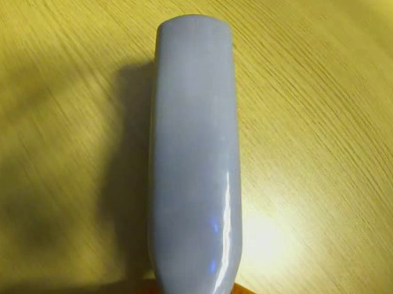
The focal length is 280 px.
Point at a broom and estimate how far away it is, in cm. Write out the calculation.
Position in the image: (194, 162)
Opposite edges: (152, 243), (242, 243)
Size in the image = 242 − 152 = 90 px
Real size ≈ 3.1 cm
Depth = focal length × real size ÷ size in the image = 280 × 3.1 ÷ 90 = 9.6 cm
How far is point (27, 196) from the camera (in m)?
0.12
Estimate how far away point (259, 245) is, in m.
0.14
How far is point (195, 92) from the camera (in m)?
0.10
